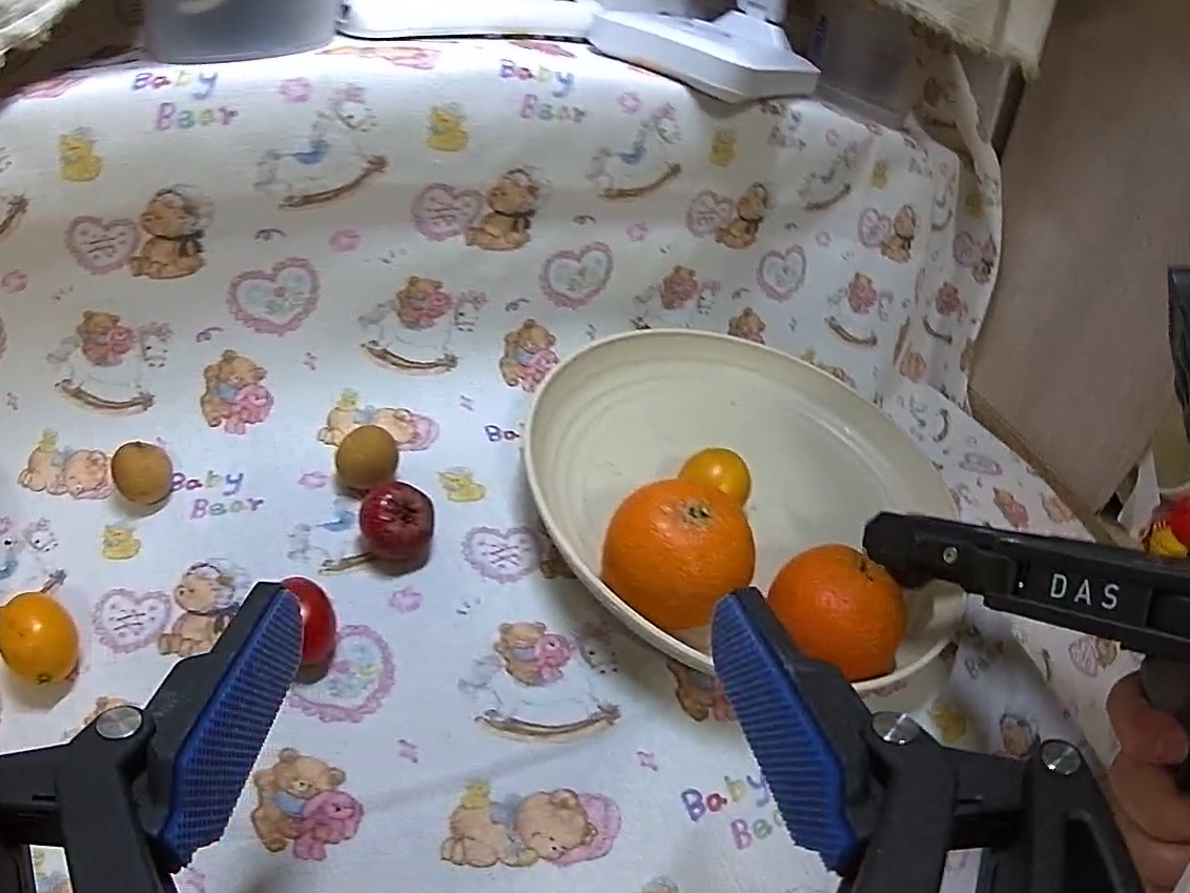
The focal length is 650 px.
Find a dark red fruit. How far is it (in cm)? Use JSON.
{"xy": [396, 518], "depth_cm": 21.0}
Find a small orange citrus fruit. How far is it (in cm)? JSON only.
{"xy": [840, 608], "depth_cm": 17.2}
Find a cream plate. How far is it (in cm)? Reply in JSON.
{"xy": [636, 404], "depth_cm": 29.3}
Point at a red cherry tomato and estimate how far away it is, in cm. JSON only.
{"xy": [314, 603], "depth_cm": 18.2}
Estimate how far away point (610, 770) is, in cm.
16.9
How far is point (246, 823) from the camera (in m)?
0.14
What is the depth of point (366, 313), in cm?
26.1
